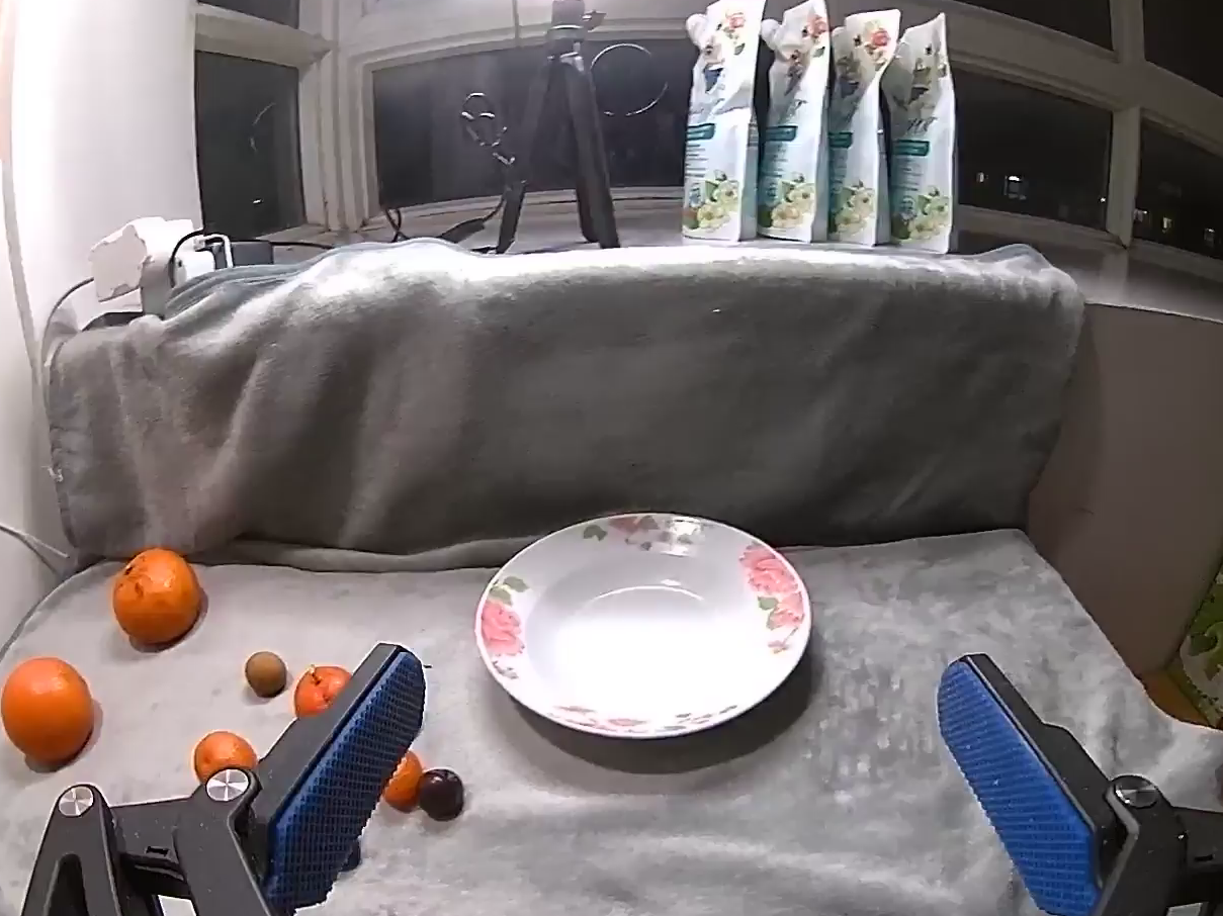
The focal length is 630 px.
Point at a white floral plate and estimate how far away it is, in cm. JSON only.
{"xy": [624, 626], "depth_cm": 35.0}
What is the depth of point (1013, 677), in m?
0.300
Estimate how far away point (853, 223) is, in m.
0.507
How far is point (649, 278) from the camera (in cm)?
34.5
